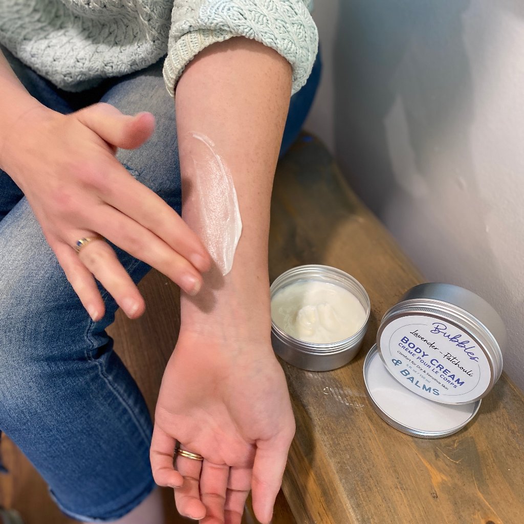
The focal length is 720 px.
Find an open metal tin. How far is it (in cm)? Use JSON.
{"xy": [312, 349], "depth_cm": 53.4}
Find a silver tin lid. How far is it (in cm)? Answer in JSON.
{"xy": [442, 344], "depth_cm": 49.3}
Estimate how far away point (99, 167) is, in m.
0.44
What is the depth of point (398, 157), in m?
0.70
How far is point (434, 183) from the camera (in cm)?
65.7
